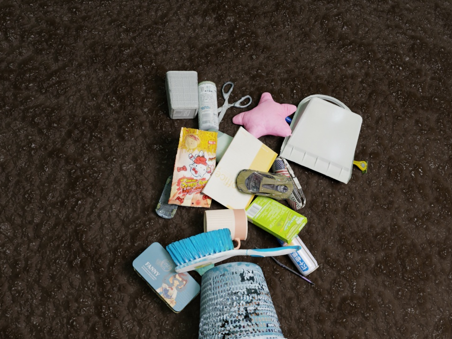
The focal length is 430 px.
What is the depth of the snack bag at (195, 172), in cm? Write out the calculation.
Edges: (200, 130), (188, 206)
True span ≈ 20.6 cm
Span in the image = √((200 - 188)² + (206 - 130)²) = 77 px
Depth = focal length · true span / span in the image = 430 · 20.6 / 77 = 115.0 cm
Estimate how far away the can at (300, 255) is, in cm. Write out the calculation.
Edges: (279, 239), (304, 275)
True span ≈ 11.8 cm
Span in the image = √((304 - 279)² + (275 - 239)²) = 44 px
Depth = focal length · true span / span in the image = 430 · 11.8 / 44 = 115.3 cm
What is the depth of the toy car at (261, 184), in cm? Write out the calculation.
Edges: (236, 178), (293, 189)
True span ≈ 15.8 cm
Span in the image = √((293 - 236)² + (189 - 178)²) = 58 px
Depth = focal length · true span / span in the image = 430 · 15.8 / 58 = 117.1 cm
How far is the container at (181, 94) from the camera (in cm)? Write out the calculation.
Edges: (181, 70), (181, 118)
True span ≈ 13.9 cm
Span in the image = 118 - 70 = 48 px
Depth = focal length · true span / span in the image = 430 · 13.9 / 48 = 124.5 cm
